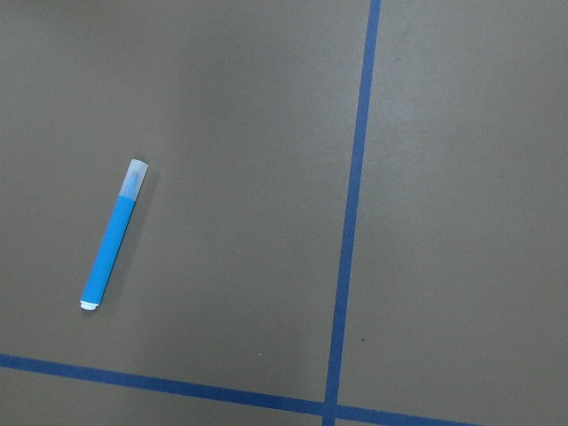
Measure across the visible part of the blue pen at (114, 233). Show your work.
Physical size ≈ 13.3 cm
Opposite edges: (87, 309), (141, 162)
Apparent size = √((141 − 87)² + (309 − 162)²) = 157 px
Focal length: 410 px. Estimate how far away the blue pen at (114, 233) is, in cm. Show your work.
Distance from the camera = focal length × physical size ÷ apparent size = 410 × 13.3 ÷ 157 = 34.7 cm
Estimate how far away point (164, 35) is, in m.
0.406
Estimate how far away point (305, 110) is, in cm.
38.3
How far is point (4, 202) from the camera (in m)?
0.372
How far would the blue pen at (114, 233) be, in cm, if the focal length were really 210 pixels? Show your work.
Distance from the camera = focal length × physical size ÷ apparent size = 210 × 13.3 ÷ 157 = 17.8 cm
